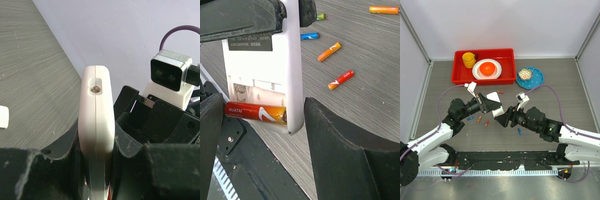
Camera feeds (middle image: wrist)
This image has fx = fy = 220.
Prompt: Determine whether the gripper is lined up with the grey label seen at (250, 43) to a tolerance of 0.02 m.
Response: no

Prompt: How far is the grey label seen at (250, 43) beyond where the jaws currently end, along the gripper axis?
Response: 0.009 m

